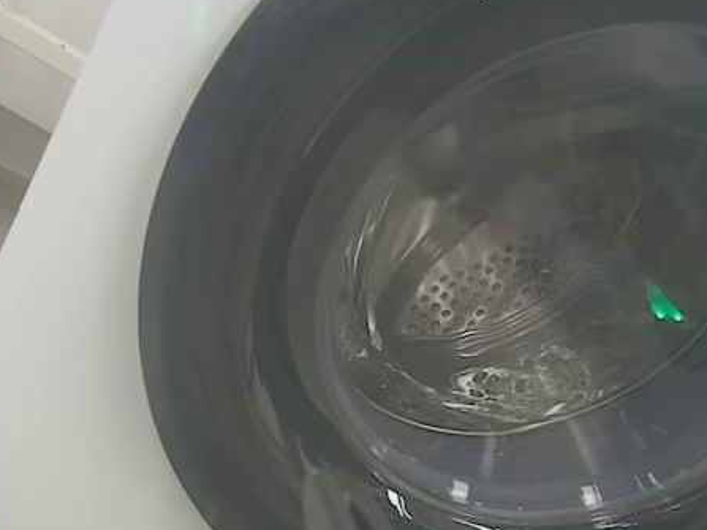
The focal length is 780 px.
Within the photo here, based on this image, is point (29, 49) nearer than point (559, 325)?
No

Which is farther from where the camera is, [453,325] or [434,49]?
[453,325]

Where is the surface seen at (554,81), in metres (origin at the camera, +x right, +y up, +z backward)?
(0.098, 0.090, -0.456)

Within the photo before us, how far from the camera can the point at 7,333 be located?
435mm

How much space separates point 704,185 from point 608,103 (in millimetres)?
80

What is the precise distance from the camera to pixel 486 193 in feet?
1.620

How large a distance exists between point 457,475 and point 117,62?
349mm

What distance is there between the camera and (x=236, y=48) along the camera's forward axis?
37.9 cm

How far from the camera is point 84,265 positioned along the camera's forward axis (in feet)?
1.401

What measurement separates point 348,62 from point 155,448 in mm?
254

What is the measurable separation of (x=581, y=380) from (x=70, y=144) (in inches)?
14.29

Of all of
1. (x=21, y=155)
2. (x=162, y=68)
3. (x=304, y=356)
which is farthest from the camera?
(x=21, y=155)

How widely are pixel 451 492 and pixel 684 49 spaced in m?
0.289

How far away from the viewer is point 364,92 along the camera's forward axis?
413 millimetres

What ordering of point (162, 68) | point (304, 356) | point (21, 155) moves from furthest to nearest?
point (21, 155), point (304, 356), point (162, 68)

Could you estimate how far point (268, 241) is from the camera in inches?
16.80

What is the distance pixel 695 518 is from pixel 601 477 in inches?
2.30

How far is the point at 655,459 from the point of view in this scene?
0.555 meters

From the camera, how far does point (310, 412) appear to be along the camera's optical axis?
483mm

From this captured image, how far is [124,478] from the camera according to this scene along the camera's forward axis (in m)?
0.485

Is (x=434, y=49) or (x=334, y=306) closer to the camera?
(x=434, y=49)

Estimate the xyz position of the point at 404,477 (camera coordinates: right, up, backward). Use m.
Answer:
(0.035, -0.144, -0.536)

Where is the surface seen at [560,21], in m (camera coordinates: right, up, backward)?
(0.094, 0.112, -0.429)
